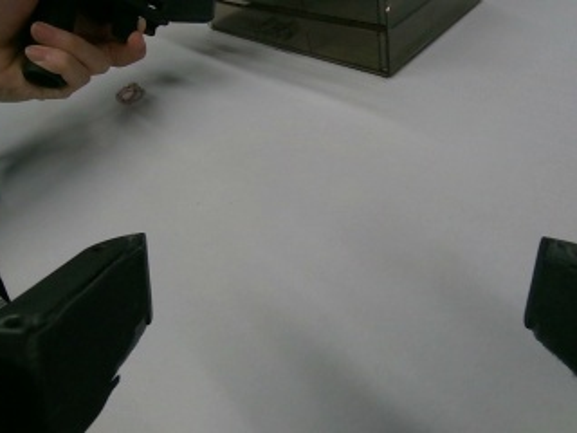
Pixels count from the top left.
(1) What distance separates point (283, 311) from the camera? Tell me briefly.
Solution: Somewhere near 18.8 cm.
(2) Could you estimate how far point (386, 374) is from the camera? Tell me briefly.
Solution: Looks like 15.8 cm.
(3) Camera-to-point (125, 147) range? Tell me briefly.
Solution: Depth: 31.6 cm.
(4) From the camera's point of view, is point (56, 305) more than 10 cm away? Yes or no?
Solution: no
(5) At what distance from the camera does point (498, 31) appear? Tell me briefly.
Solution: The depth is 28.5 cm.
(6) How far from the camera would you say point (435, 154) is? Tell me briefly.
Solution: The depth is 22.6 cm.
